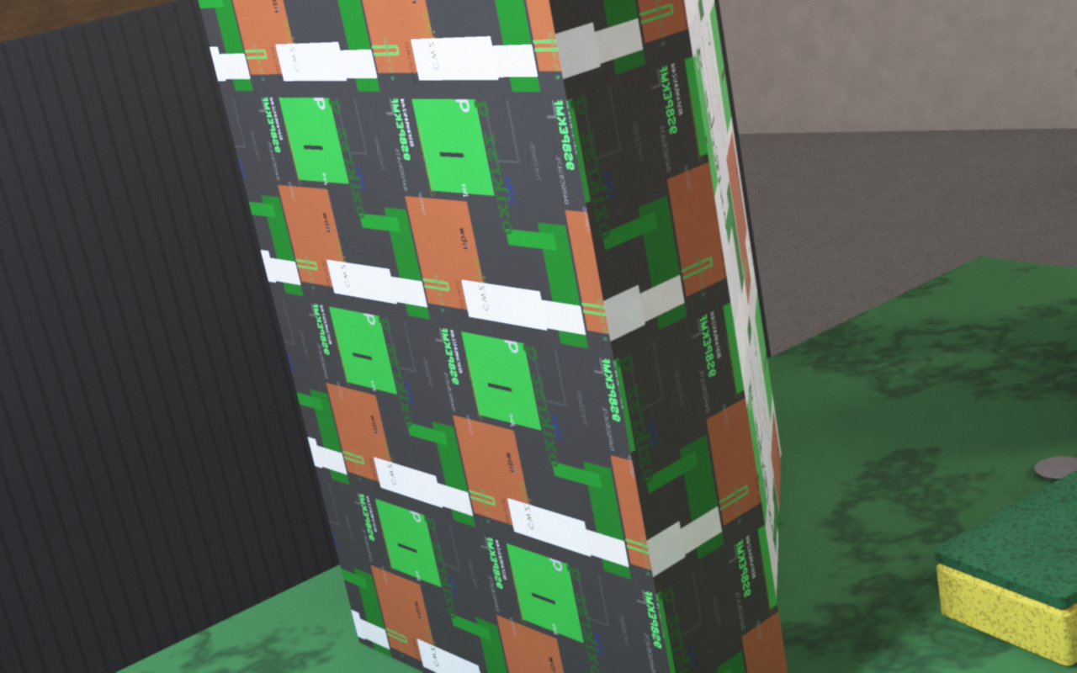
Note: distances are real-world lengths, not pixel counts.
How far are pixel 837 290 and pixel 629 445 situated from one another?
289.7 cm

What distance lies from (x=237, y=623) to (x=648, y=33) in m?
0.350

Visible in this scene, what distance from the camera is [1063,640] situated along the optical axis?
519mm

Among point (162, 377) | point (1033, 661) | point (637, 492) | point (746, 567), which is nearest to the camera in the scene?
point (637, 492)

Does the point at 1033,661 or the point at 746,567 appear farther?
the point at 1033,661

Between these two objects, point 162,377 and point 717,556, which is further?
point 162,377

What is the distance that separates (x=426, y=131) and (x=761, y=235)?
11.046 feet

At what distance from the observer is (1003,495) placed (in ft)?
2.135

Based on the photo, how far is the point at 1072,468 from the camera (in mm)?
657

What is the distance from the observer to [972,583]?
0.548 metres

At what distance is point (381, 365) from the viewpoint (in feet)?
1.783

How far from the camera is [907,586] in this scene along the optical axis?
1.950ft

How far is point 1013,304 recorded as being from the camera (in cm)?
86.1

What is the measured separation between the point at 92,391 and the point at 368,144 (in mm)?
401

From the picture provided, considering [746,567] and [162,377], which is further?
[162,377]

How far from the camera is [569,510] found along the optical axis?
489 mm

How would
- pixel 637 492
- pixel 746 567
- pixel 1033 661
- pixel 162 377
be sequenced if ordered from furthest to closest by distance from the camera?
pixel 162 377 → pixel 1033 661 → pixel 746 567 → pixel 637 492

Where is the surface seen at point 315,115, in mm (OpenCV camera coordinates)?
(-75, -74, 520)

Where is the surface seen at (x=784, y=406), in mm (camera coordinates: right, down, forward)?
(124, 35, 785)

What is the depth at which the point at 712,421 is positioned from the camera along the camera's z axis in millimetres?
478

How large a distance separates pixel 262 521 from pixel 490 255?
0.489 meters

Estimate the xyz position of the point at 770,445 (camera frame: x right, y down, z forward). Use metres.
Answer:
(0.100, 0.047, 0.669)

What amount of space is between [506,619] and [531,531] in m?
0.047
